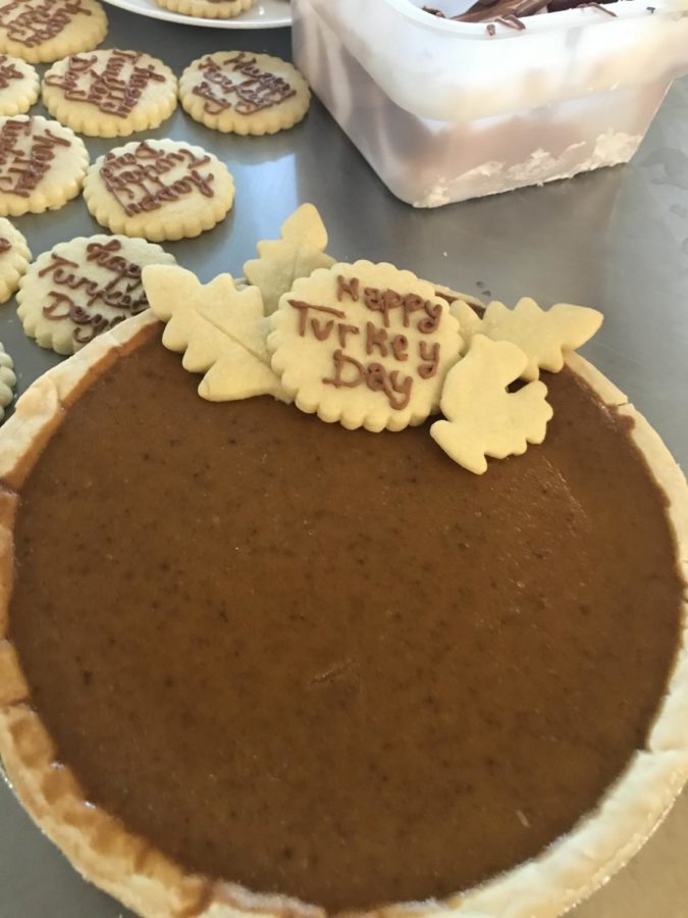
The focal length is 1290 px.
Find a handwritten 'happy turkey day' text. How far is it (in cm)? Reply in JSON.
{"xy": [377, 339], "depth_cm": 46.9}
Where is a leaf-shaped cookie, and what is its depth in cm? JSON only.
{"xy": [214, 332], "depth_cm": 46.8}
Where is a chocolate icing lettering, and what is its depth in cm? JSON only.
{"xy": [106, 81], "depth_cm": 64.0}
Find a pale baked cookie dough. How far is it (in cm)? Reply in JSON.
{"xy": [86, 290], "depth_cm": 53.6}
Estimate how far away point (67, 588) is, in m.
0.424
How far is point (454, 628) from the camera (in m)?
0.427
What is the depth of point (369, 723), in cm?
40.8
